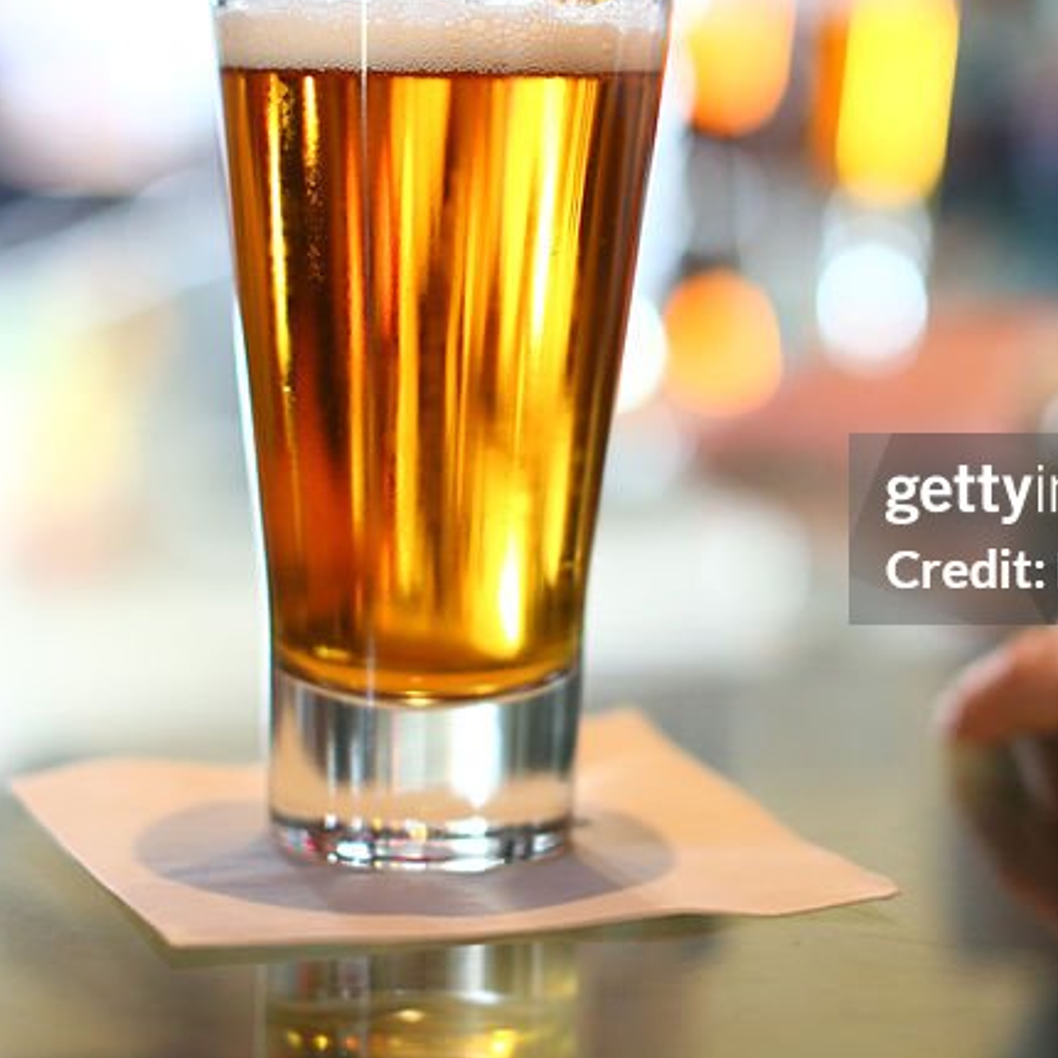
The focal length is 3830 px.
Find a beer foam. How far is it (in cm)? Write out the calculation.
Location: (439, 35)
Opposite edges: (217, 35), (663, 40)
Size in the image = sqrt((663 - 217)^2 + (40 - 35)^2) = 446 px
Actual size ≈ 7.0 cm
Distance from the camera = focal length * actual size / size in the image = 3830 * 7.0 / 446 = 60.1 cm
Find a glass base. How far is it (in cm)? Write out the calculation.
Location: (421, 776)
Opposite edges: (271, 776), (569, 776)
Size in the image = 569 - 271 = 298 px
Actual size ≈ 4.7 cm
Distance from the camera = focal length * actual size / size in the image = 3830 * 4.7 / 298 = 60.4 cm
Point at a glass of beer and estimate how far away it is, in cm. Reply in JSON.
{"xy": [434, 318], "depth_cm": 60.1}
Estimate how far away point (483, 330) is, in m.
0.60
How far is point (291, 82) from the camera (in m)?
0.60
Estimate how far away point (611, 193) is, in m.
0.62
